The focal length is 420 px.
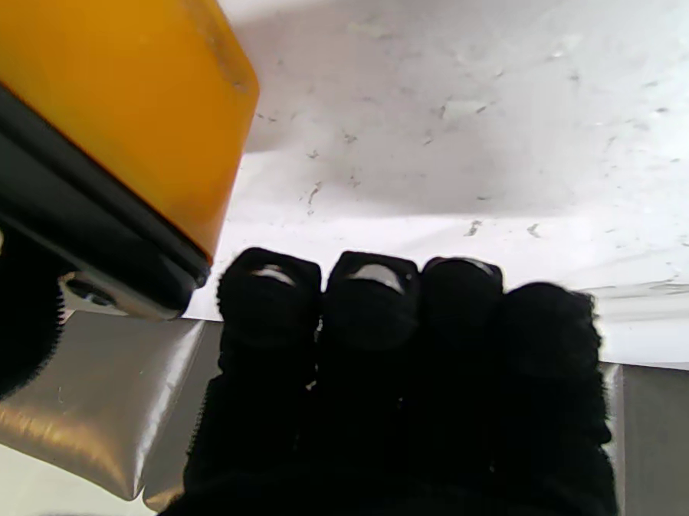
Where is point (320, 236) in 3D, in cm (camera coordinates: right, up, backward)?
(-1.2, 1.1, -21.7)

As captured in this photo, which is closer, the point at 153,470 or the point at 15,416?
the point at 153,470

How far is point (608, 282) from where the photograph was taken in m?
0.207

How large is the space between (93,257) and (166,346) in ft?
1.365

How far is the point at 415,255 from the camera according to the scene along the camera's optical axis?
0.709ft

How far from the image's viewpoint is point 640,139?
0.406 feet

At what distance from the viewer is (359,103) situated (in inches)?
5.10

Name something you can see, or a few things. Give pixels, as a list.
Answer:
- black lid [20, 204]

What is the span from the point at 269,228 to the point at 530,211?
4.86 inches

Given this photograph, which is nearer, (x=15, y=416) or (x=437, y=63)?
(x=437, y=63)

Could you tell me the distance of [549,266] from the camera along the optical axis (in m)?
0.201

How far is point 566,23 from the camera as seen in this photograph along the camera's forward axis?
0.097 meters

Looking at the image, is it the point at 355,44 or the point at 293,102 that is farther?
the point at 293,102

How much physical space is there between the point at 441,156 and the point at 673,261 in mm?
116

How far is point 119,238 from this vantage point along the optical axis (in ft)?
0.272

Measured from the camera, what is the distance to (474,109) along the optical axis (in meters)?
0.125

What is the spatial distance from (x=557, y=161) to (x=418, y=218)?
0.061 m

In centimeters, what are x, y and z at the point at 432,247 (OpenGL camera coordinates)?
(4.3, 0.5, -20.6)
